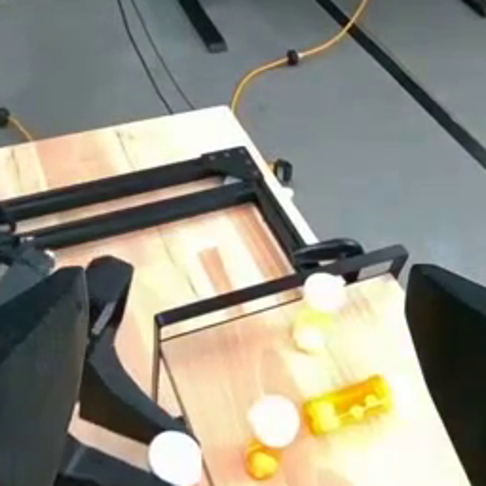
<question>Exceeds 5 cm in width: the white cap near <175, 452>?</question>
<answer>No.</answer>
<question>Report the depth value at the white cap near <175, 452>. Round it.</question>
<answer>I'd estimate 31 cm.</answer>
